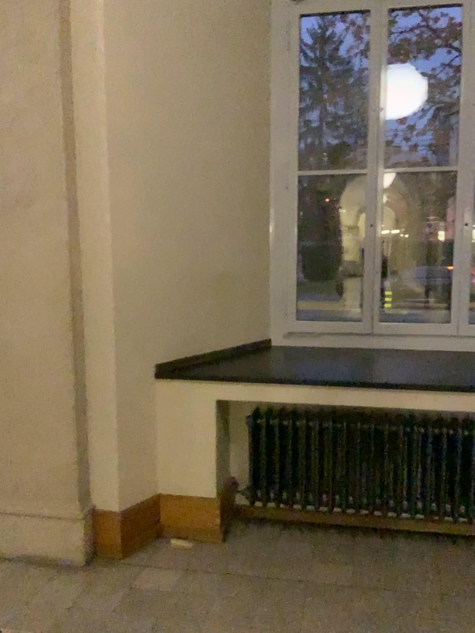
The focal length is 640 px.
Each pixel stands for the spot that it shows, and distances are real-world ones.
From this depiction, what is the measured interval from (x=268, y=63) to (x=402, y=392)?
2263 mm

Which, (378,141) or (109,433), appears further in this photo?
(378,141)

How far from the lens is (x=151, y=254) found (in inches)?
132

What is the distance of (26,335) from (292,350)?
1743mm

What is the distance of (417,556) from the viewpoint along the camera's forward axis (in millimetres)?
3154

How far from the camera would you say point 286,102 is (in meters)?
4.05

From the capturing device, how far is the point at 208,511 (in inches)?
133

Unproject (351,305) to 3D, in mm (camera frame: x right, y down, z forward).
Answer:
(746, -71, 4156)

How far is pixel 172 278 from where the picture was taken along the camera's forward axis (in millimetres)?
3475

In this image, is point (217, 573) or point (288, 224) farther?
point (288, 224)

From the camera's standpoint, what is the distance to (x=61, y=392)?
122 inches

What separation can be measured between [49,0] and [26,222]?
1.00m

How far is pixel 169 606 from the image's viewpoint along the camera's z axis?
272 centimetres

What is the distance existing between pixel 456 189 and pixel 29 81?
8.19 ft

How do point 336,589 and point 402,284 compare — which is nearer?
point 336,589

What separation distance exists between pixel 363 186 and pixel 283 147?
569 mm

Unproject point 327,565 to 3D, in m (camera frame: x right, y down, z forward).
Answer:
(0.44, 1.21, 3.08)

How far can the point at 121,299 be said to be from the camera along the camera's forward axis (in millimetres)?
3145

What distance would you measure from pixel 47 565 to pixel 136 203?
6.03 feet

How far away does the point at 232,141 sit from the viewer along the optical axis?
12.6 feet

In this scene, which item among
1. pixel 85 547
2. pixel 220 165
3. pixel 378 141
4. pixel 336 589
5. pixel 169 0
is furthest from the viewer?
pixel 378 141

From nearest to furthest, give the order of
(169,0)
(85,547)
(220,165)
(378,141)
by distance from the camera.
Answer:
(85,547) < (169,0) < (220,165) < (378,141)

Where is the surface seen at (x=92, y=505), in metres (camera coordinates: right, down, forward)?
(-0.73, 0.94, 3.17)
